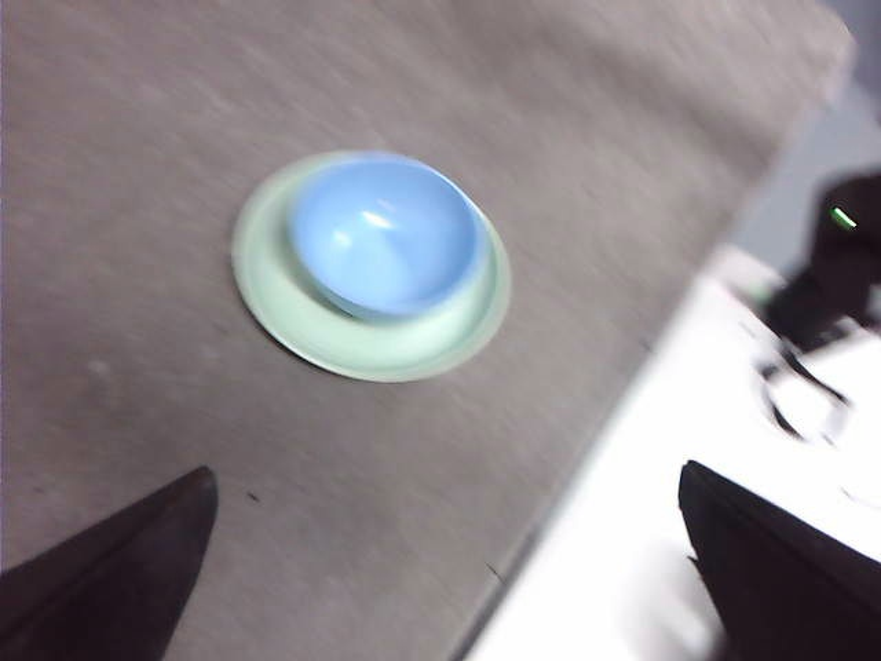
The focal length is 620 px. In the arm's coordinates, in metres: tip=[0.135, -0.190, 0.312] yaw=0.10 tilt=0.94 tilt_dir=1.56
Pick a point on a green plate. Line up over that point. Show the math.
Green plate: pixel (410, 350)
Going straight down, the gripper lands at: (380, 654)
Offset right in the picture: about 0.011 m
Offset up in the picture: about 0.197 m
Picture right, in the arm's axes = (cos(yaw), sin(yaw)) = (cos(0.10), sin(0.10)) = (0.995, 0.100)
Picture up, in the arm's axes = (-sin(yaw), cos(yaw)) = (-0.100, 0.995)
Move = offset right * picture right + offset up * picture up = 0.011 * (0.995, 0.100) + 0.197 * (-0.100, 0.995) = (-0.009, 0.197) m
New position = tip + move = (0.135, -0.190) + (-0.009, 0.197) = (0.126, 0.007) m
Length of the move = sqrt((-0.009)^2 + 0.197^2) = 0.197 m
Already lined up (within 0.02 m)? 0.197 >= 0.02, so no
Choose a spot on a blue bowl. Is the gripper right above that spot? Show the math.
Blue bowl: pixel (387, 234)
Going straight down, the gripper lands at: (380, 654)
Offset right in the picture: about -0.012 m
Offset up in the picture: about 0.298 m
Picture right, in the arm's axes = (cos(yaw), sin(yaw)) = (cos(0.10), sin(0.10)) = (0.995, 0.100)
Picture up, in the arm's axes = (-sin(yaw), cos(yaw)) = (-0.100, 0.995)
Move = offset right * picture right + offset up * picture up = -0.012 * (0.995, 0.100) + 0.298 * (-0.100, 0.995) = (-0.042, 0.295) m
New position = tip + move = (0.135, -0.190) + (-0.042, 0.295) = (0.093, 0.105) m
Length of the move = sqrt((-0.042)^2 + 0.295^2) = 0.298 m
Lined up (within 0.02 m)? 0.298 >= 0.02, so no
